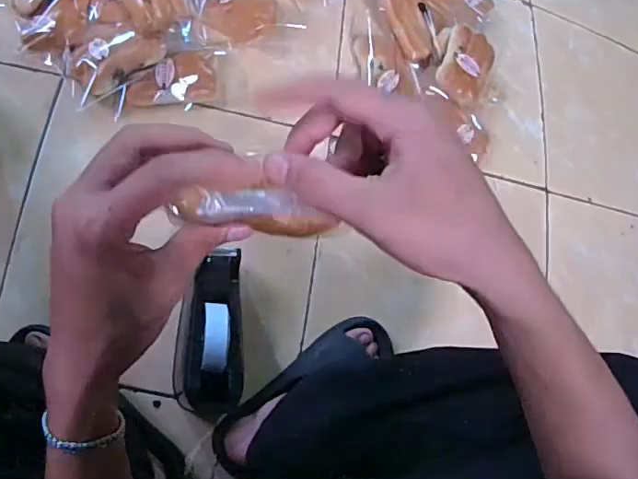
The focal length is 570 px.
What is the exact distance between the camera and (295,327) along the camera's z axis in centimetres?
74.7

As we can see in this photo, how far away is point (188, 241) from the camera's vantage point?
11.29 inches

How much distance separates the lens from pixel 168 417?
2.195 ft

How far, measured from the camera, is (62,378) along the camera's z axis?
25.8 cm

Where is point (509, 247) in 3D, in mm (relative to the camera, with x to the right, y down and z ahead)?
(95, 6, 272)

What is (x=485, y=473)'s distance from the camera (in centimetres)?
48.0

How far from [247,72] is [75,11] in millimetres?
269

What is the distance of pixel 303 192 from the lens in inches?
10.47

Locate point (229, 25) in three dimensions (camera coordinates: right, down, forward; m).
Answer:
(-0.129, -0.314, 0.785)

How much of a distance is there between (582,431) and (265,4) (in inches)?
28.78

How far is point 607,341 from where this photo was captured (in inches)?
36.08

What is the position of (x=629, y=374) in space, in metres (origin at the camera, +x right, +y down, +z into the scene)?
(0.300, 0.136, 0.476)

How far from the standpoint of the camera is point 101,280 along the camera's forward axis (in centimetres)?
24.3

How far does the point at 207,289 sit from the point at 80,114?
304 mm

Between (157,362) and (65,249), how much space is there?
47.5 centimetres

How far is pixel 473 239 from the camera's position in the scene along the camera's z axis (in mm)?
263
